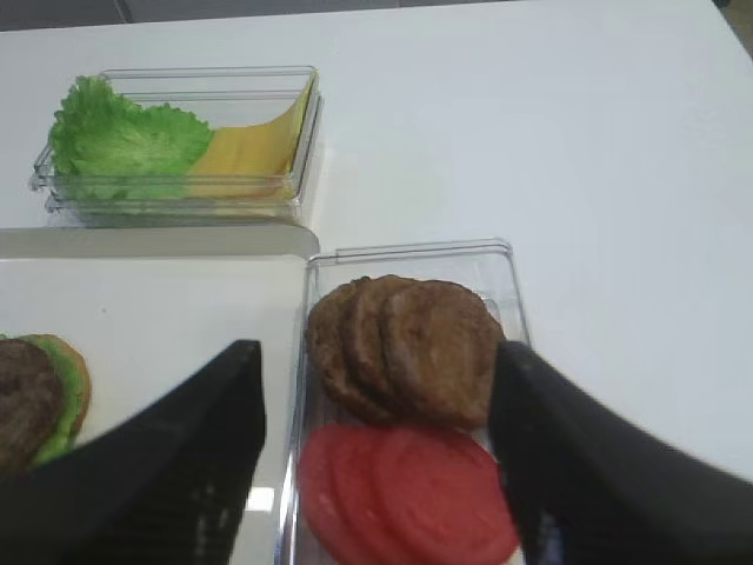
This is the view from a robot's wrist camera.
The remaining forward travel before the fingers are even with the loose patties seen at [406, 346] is 0.168 m.
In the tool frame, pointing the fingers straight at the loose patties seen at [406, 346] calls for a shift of 0.016 m right and 0.088 m down.
